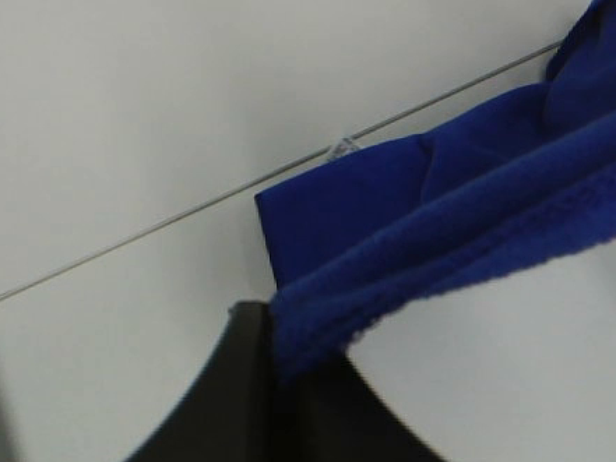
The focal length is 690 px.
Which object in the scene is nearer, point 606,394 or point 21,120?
point 606,394

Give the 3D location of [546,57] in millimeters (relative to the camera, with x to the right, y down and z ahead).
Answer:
(171, -125, 498)

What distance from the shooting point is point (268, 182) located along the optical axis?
1.551 feet

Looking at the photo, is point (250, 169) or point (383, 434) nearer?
point (383, 434)

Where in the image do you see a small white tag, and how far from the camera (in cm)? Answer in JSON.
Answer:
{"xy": [341, 151], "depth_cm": 47.9}

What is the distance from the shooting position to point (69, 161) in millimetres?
479

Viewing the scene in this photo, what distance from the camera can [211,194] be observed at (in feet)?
1.545

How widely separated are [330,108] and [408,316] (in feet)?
0.507

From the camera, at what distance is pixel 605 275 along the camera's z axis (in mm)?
454

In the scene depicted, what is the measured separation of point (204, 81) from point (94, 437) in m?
0.250

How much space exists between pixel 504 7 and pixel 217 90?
8.75 inches

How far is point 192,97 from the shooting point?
1.615 feet

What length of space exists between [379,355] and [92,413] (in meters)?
0.180

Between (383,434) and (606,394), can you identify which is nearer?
(383,434)

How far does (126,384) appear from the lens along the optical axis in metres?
0.435

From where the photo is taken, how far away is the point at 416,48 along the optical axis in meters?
0.502

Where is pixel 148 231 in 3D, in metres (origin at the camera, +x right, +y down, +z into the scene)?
(-0.108, 0.000, 0.465)

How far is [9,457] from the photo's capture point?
0.424 meters
